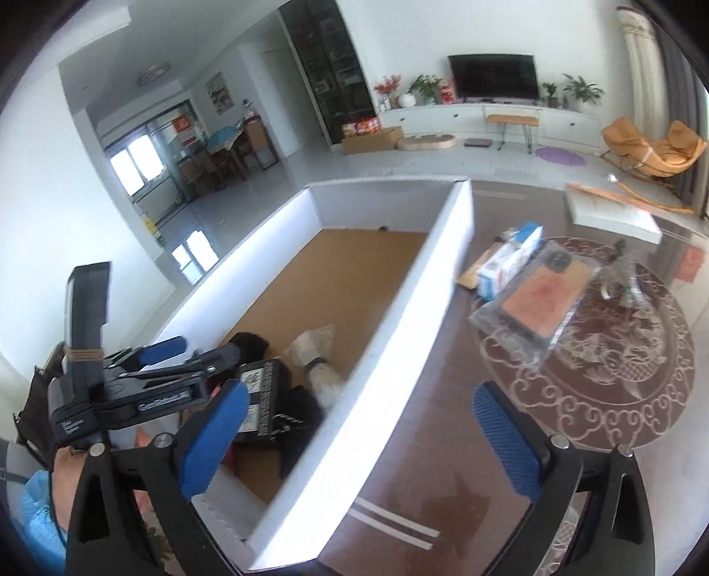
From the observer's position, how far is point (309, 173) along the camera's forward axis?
2835mm

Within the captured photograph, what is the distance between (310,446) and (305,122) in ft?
16.574

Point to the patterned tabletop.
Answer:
(621, 377)

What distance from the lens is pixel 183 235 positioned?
10.087 ft

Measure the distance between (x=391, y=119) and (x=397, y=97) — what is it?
0.998ft

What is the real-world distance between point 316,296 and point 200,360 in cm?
25.4

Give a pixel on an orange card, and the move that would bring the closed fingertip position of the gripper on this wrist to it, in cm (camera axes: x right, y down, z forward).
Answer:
(543, 301), offset (21.4, -4.0, 13.6)

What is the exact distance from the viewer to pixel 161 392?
0.122 metres

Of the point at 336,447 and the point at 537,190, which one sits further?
the point at 537,190

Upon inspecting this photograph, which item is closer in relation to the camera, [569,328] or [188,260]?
[569,328]

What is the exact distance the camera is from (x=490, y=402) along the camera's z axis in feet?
0.317

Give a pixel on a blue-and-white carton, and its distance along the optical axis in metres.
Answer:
[510, 262], 0.303 metres

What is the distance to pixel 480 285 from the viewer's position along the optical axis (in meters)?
0.302

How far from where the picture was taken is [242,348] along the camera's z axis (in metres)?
0.345

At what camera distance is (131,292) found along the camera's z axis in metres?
1.696

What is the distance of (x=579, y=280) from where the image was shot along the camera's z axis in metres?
0.266

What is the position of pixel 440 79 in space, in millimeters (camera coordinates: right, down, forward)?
(849, -2322, 2004)

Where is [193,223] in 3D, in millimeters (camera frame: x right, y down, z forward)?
(-2338, -1166, 3259)

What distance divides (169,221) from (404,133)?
13.218 ft

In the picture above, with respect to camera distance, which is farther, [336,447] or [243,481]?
[243,481]
